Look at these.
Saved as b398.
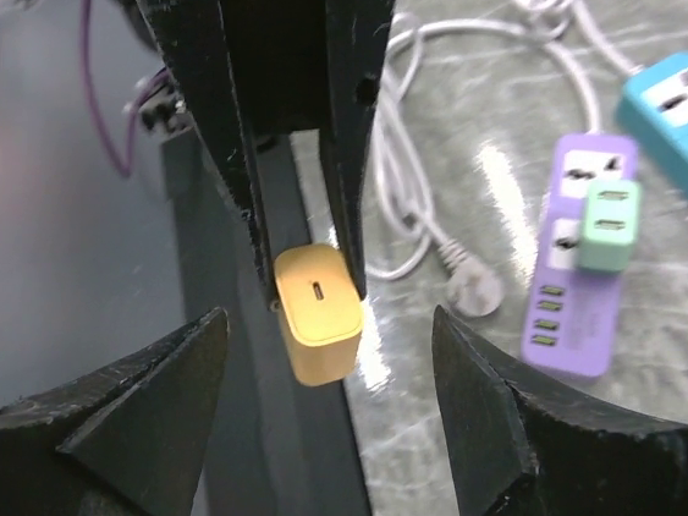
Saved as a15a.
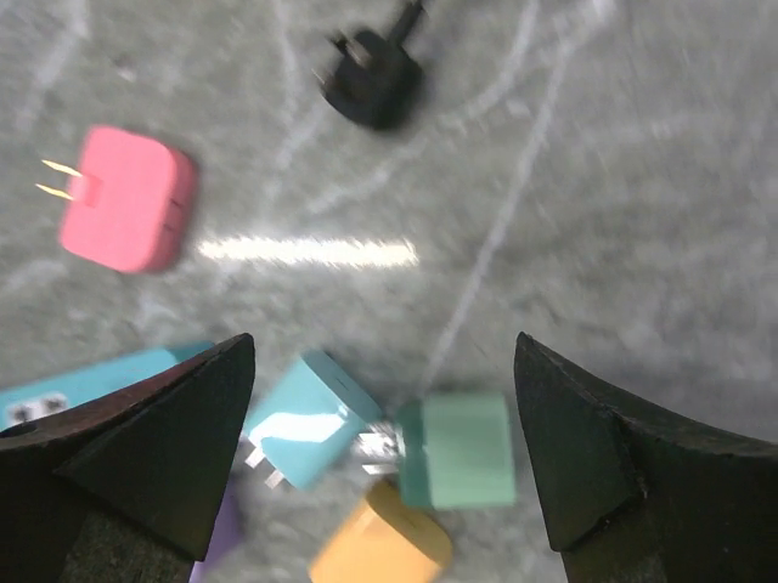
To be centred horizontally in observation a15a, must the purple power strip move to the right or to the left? right
